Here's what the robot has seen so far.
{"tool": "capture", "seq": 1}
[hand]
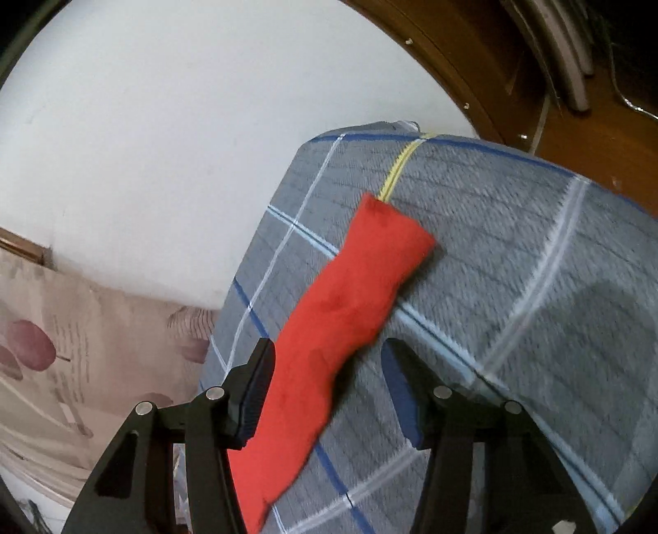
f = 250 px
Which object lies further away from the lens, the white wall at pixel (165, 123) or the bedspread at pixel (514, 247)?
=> white wall
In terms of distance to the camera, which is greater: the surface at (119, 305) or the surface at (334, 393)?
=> surface at (119, 305)
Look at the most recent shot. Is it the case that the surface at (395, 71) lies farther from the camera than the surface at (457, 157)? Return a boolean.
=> True
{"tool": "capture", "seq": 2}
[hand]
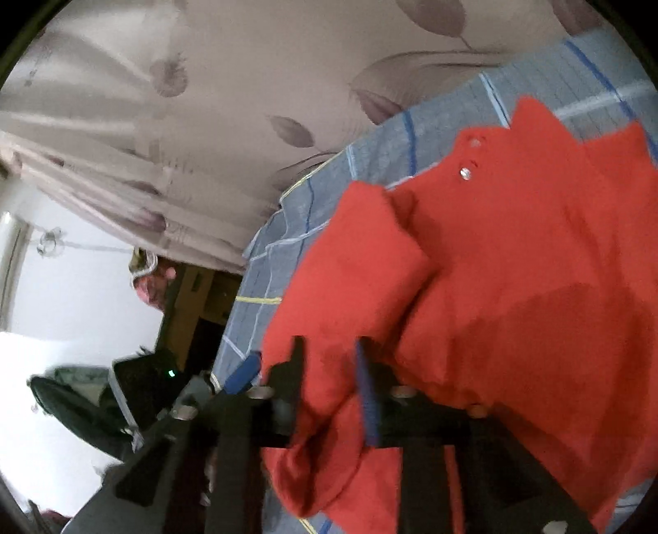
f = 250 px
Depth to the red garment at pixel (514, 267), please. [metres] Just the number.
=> 0.099
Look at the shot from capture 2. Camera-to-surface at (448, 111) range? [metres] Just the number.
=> 0.184
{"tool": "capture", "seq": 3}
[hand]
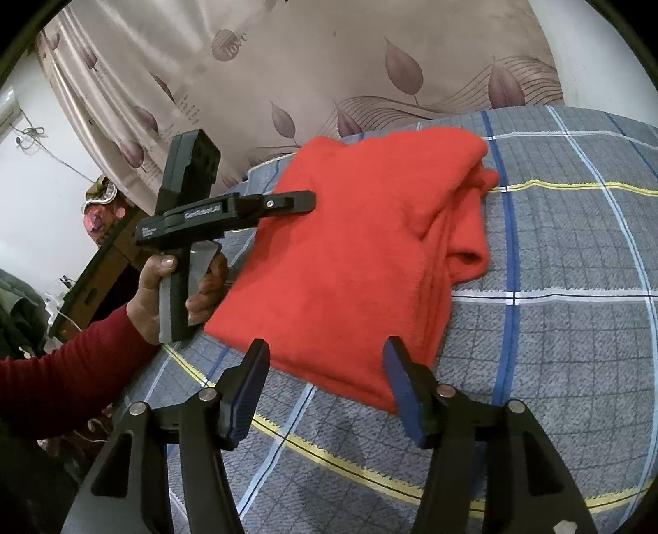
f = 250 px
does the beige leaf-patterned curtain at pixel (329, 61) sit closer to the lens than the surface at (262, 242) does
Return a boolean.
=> False
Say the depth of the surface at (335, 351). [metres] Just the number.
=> 0.126
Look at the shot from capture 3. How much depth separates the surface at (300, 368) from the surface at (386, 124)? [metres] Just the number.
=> 0.220
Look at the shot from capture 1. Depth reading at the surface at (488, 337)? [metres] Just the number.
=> 0.079
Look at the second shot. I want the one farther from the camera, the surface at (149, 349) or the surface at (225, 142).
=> surface at (149, 349)
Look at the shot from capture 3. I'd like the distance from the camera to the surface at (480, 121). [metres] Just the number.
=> 0.238
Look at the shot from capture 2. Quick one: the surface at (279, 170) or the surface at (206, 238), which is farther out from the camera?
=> surface at (206, 238)
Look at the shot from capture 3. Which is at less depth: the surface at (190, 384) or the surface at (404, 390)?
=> surface at (404, 390)
